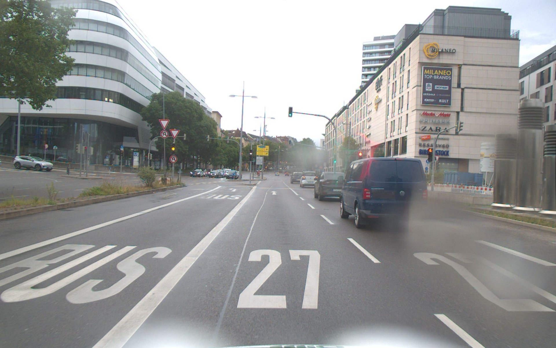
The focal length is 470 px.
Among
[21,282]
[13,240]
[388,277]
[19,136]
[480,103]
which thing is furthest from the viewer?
[480,103]

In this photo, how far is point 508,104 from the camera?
67584 millimetres

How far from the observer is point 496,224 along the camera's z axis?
14999 mm

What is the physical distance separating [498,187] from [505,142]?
1.82 meters

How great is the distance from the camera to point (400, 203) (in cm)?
1257

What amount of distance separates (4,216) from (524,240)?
13.7 m

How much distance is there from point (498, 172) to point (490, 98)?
2101 inches

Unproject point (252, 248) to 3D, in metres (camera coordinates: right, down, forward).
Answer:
(-0.61, 1.49, 9.39)

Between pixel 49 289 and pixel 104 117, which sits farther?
pixel 104 117

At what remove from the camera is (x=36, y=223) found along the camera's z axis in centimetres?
1294

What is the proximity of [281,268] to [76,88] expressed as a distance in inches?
3070

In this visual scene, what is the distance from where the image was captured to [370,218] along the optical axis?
1252 centimetres

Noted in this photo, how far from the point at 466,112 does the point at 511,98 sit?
680 cm

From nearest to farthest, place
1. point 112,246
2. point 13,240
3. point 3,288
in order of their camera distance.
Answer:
point 3,288, point 112,246, point 13,240

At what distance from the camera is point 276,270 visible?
7.48m

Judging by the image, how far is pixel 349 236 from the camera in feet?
37.8

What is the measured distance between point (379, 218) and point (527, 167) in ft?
27.4

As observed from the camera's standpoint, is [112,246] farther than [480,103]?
No

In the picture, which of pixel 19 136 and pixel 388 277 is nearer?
pixel 388 277

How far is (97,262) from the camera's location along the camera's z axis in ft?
24.7

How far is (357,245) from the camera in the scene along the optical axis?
10110 millimetres

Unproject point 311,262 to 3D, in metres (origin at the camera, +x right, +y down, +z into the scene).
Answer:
(0.50, 1.50, 8.04)

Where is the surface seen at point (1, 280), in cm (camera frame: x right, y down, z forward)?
(-385, 142, 641)
